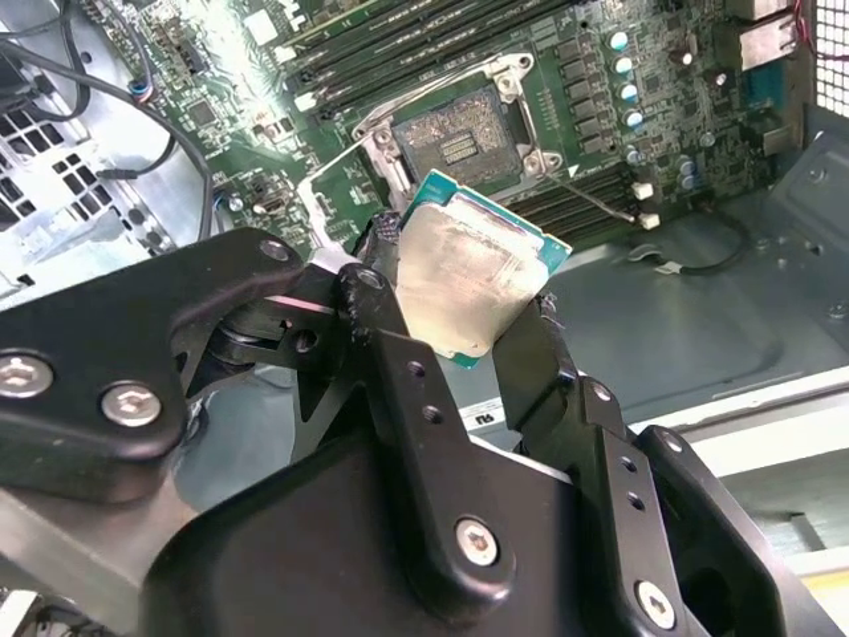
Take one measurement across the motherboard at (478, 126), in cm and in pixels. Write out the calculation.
Physical span ≈ 31.6 cm
Opposite edges: (182, 126), (780, 126)
Span in the image = 780 − 182 = 598 px
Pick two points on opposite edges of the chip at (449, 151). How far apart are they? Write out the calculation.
Physical span ≈ 5.7 cm
Opposite edges: (409, 167), (507, 128)
Span in the image = √((507 − 409)² + (167 − 128)²) = 105 px
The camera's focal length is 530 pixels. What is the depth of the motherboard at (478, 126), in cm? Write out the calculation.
Depth = focal length × physical span / span in the image = 530 × 31.6 / 598 = 28.0 cm
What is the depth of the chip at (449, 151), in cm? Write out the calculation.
Depth = focal length × physical span / span in the image = 530 × 5.7 / 105 = 28.8 cm
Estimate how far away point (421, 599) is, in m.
0.060
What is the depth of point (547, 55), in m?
0.265
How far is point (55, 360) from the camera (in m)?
0.060
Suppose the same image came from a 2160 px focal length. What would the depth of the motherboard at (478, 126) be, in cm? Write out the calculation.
Depth = focal length × physical span / span in the image = 2160 × 31.6 / 598 = 114.1 cm
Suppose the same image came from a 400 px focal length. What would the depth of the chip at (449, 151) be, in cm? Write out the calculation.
Depth = focal length × physical span / span in the image = 400 × 5.7 / 105 = 21.7 cm
